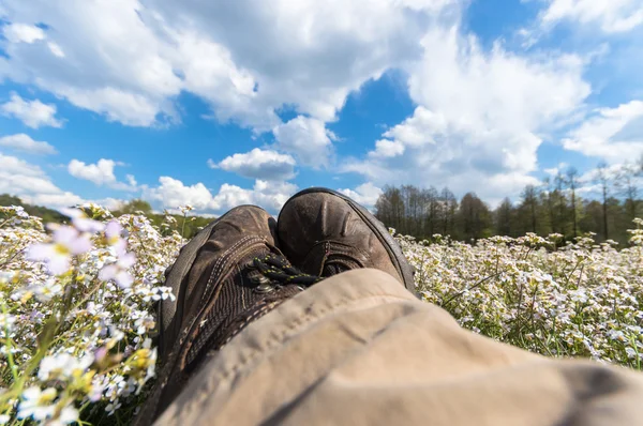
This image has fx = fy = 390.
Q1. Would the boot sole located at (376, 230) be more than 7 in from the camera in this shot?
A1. Yes.

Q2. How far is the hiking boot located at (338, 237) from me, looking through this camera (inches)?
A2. Around 13.4 in.

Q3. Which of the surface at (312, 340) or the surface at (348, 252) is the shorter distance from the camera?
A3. Should be the surface at (312, 340).

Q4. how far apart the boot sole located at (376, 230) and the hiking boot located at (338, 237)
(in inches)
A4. The distance is about 1.4 in.

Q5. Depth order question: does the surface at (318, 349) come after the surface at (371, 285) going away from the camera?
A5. No.

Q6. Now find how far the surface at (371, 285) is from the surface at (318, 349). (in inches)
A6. Around 1.4 in, point to point.

